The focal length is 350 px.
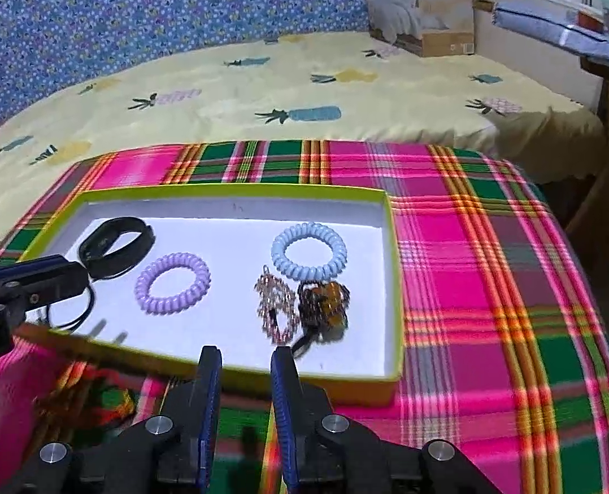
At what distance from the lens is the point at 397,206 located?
294 millimetres

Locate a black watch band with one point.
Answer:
(116, 242)

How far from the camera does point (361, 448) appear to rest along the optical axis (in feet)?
0.225

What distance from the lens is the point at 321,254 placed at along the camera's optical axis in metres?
0.249

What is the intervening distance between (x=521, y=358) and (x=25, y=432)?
12.40 inches

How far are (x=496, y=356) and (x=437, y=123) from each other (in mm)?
544

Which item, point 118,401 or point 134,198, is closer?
point 118,401

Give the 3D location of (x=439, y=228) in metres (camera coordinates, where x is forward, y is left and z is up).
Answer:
(0.270, -0.112, 0.016)

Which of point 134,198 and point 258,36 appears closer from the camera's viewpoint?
point 134,198

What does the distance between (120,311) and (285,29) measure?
4.662 ft

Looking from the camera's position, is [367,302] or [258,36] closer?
[367,302]

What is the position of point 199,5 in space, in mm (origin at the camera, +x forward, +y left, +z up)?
(1072, 355, 956)

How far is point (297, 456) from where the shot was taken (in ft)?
0.226

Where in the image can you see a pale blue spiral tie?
(279, 253)

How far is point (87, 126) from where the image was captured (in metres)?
0.728

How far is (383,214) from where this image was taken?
0.837 feet

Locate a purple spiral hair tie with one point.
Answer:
(141, 287)

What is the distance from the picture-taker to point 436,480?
0.194 feet

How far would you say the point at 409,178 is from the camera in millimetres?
323

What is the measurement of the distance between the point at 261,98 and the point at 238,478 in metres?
0.761

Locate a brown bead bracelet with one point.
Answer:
[321, 306]
